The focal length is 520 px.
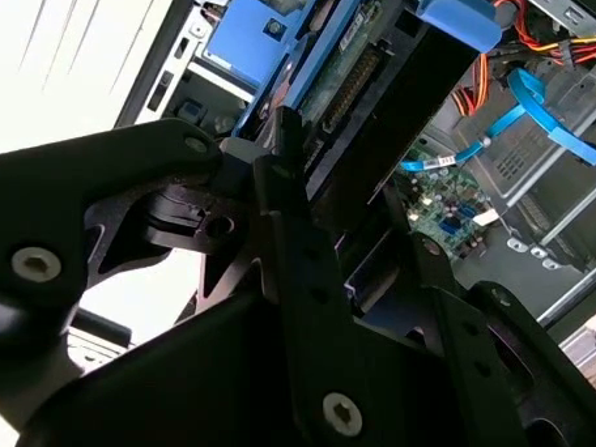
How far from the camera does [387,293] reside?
0.126 metres

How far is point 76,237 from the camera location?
7.4 cm

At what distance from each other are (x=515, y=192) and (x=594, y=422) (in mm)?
291

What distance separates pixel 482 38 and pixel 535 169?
0.272m

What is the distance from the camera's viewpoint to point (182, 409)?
6.5 cm

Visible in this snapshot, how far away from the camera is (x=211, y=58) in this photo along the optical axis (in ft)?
0.939

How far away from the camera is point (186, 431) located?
0.207 feet

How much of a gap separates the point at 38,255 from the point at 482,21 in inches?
3.90

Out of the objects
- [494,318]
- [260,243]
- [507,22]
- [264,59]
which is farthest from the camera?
[507,22]

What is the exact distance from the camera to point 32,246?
0.070 metres

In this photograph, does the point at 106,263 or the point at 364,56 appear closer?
the point at 106,263

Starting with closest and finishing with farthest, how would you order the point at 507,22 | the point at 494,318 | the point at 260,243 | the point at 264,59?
the point at 260,243 < the point at 494,318 < the point at 264,59 < the point at 507,22

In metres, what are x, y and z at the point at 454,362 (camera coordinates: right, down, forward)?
(0.026, 0.023, 0.088)

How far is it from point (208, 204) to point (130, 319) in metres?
0.326

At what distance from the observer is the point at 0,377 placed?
0.211 feet

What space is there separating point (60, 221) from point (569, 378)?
0.100 metres

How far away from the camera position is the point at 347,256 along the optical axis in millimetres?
139

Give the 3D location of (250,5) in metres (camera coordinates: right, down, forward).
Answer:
(-0.025, -0.114, 0.265)

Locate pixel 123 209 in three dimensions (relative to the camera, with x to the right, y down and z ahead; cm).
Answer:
(-3.2, -0.3, 9.4)

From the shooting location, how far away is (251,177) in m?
0.118

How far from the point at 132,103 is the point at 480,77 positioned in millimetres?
252

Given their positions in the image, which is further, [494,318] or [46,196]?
[494,318]

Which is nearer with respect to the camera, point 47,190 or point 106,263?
point 47,190
